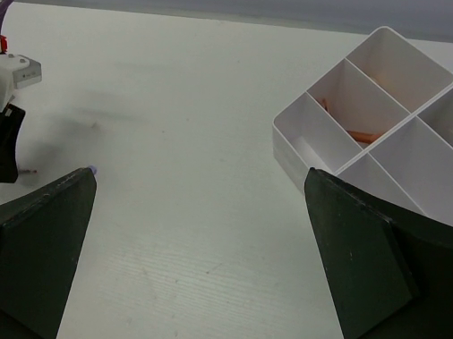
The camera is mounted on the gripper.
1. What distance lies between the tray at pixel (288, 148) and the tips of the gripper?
10.2 in
